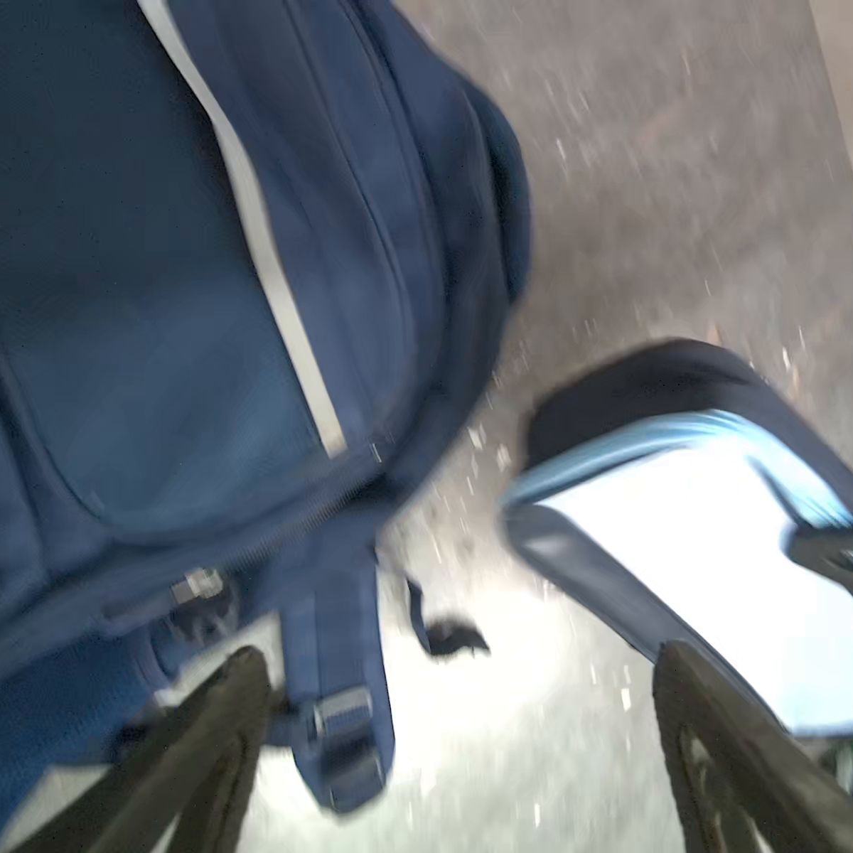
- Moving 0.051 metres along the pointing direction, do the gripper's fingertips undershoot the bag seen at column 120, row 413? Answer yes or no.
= yes
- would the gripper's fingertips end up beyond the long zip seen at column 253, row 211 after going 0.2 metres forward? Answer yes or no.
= yes
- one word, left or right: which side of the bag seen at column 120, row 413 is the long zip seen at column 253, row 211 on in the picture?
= right
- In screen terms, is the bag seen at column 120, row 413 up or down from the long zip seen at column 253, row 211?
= down
